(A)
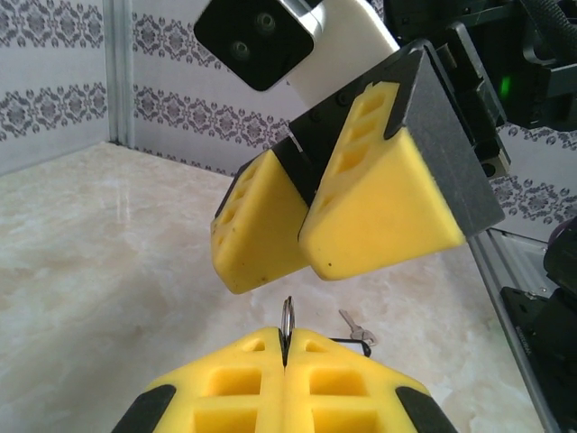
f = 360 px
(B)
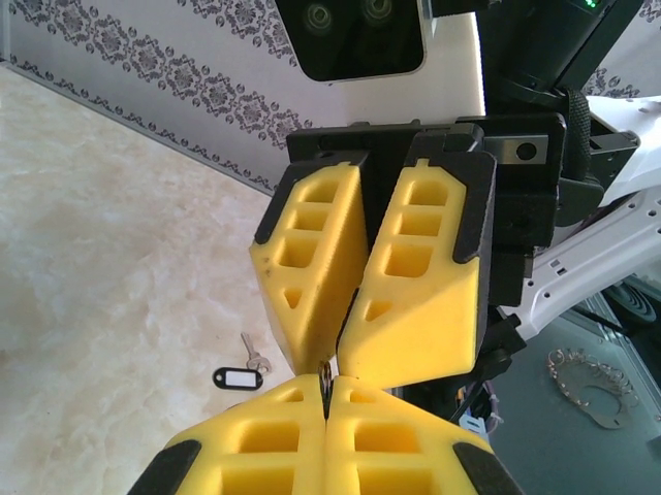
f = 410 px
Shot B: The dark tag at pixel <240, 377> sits 39.6 centimeters from the camera.
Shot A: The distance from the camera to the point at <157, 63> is 70.3 centimeters.
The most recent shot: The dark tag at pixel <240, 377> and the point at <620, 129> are 36.3 centimeters apart.
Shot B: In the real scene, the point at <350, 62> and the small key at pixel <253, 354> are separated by 34.6 centimeters, point to point.
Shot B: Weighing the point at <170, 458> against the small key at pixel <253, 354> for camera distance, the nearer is the point at <170, 458>.
